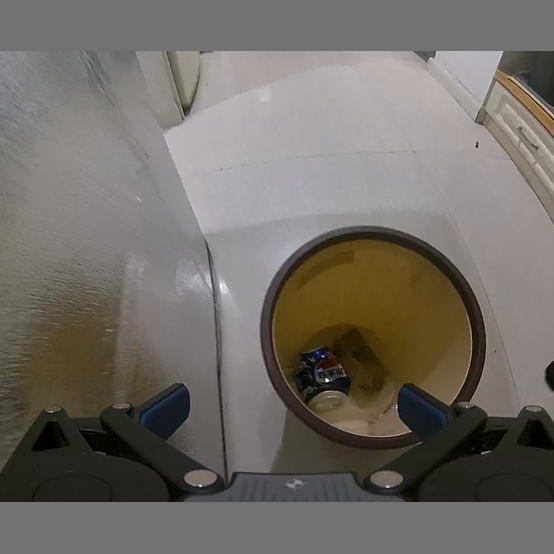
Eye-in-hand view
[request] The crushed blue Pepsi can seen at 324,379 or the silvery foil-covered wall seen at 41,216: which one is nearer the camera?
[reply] The silvery foil-covered wall.
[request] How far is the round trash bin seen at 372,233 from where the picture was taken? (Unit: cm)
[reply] 36.2 centimetres.
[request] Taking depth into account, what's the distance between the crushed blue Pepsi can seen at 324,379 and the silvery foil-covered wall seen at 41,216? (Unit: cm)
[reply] 45.1 centimetres.
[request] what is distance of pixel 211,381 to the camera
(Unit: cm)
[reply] 47.2 centimetres.
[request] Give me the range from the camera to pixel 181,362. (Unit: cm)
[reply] 34.9 centimetres.
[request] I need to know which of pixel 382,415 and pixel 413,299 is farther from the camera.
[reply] Pixel 382,415.
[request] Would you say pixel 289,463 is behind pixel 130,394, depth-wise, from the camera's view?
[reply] Yep.
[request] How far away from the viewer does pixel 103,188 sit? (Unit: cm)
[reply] 20.9 centimetres.
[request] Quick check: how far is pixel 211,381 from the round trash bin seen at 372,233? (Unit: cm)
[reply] 32.8 centimetres.
